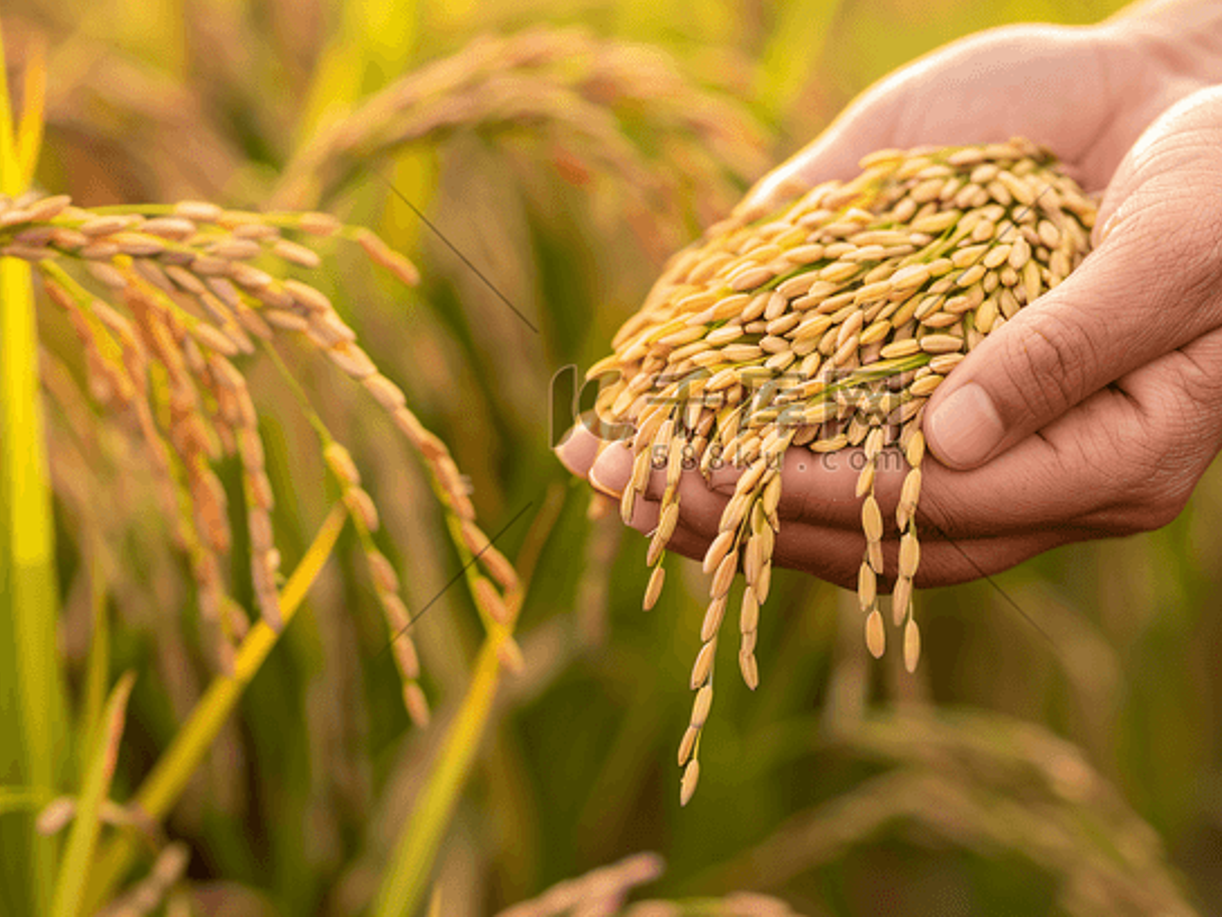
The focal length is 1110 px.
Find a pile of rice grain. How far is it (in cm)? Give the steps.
Pixel: (827, 356)
Endpoints: (648, 607), (1011, 140)
Size in pixels = √((1011 - 648)² + (607 - 140)²) = 591 px
True size ≈ 13.5 cm
Depth = focal length · true size / size in pixels = 1110 · 13.5 / 591 = 25.4 cm
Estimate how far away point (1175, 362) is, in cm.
28.1
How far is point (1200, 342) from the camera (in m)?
0.283
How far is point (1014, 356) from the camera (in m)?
0.244
